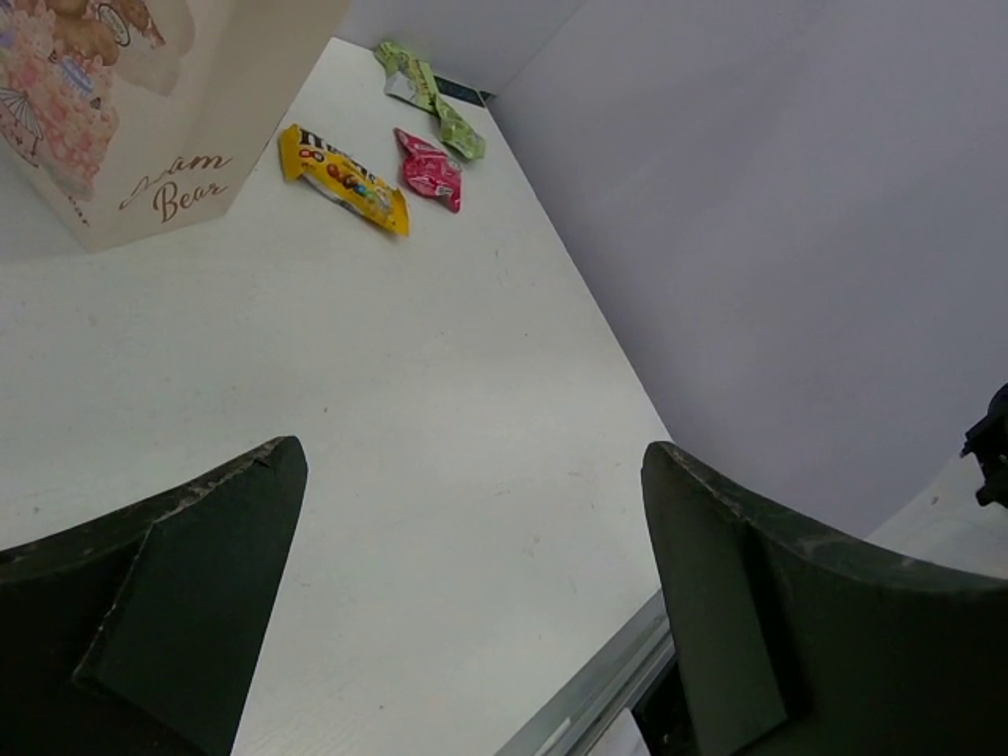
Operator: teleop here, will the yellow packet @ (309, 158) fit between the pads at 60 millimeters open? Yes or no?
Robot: Yes.
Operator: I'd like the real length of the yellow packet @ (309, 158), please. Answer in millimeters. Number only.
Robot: 128
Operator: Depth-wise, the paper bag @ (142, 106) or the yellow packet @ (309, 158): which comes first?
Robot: paper bag
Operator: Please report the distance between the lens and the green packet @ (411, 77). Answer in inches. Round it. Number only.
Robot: 30
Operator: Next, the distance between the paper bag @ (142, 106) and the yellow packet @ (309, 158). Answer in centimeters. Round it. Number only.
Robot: 22
